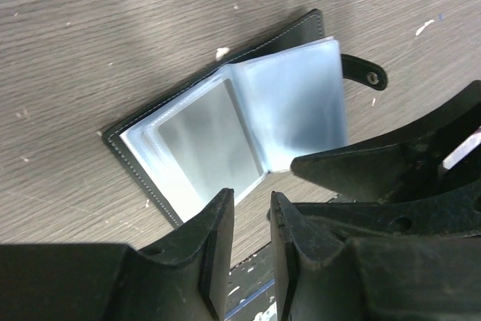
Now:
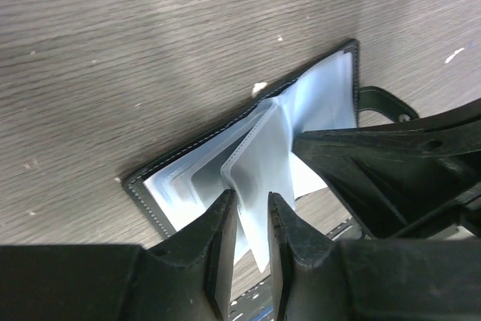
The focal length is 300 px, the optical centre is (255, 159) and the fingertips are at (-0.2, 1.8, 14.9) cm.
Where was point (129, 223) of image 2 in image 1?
[114, 177]
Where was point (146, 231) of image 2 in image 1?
[131, 187]
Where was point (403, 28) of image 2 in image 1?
out of view
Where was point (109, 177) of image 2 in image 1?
[91, 130]
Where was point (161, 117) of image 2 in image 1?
[132, 77]
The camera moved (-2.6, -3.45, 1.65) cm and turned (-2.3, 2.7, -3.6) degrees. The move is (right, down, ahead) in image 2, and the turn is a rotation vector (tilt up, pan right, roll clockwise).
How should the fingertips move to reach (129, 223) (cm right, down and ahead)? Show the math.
Same point in image 1: (114, 177)
Lens distortion: small
With the camera's turn undone = (114, 177) rotated by (2.3, -2.7, 3.6) degrees = (96, 156)
Parallax in y = 156 - 223 = -67 px
Pixels from centre = 156 - 159 = -3 px
Depth = (focal length · move down - pixels from centre · move ahead) / parallax = (300 · (-3.45) - (-3) · 1.65) / (-67) = (-1035 - (-4.95)) / (-67) = -1030.05 / (-67) = 15.4 cm
Right of the camera = (x - centre x) · depth / focal length = (129 - 255) · 15.4 / 300 = -6.5 cm
Down from the camera = (y - centre y) · depth / focal length = (223 - 159) · 15.4 / 300 = 3.3 cm
Offset = (right, down, depth) - fingertips = (-6.5, 3.3, 15.4) - (-0.2, 1.8, 14.9) = (-6.3, 1.5, 0.5) cm
Would the fingertips close on that exact spot? no
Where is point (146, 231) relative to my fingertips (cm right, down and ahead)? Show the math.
Same point in image 1: (131, 187)
Lens distortion: small
With the camera's turn undone = (131, 187) rotated by (2.3, -2.7, 3.6) degrees = (113, 167)
Parallax in y = 167 - 231 = -64 px
Pixels from centre = 167 - 159 = 8 px
Depth = (focal length · move down - pixels from centre · move ahead) / parallax = (300 · (-3.45) - 8 · 1.65) / (-64) = (-1035 - 13.2) / (-64) = -1048.2 / (-64) = 16.4 cm
Right of the camera = (x - centre x) · depth / focal length = (146 - 255) · 16.4 / 300 = -6.0 cm
Down from the camera = (y - centre y) · depth / focal length = (231 - 159) · 16.4 / 300 = 3.9 cm
Offset = (right, down, depth) - fingertips = (-6.0, 3.9, 16.4) - (-0.2, 1.8, 14.9) = (-5.8, 2.1, 1.5) cm
Would the fingertips close on that exact spot? no
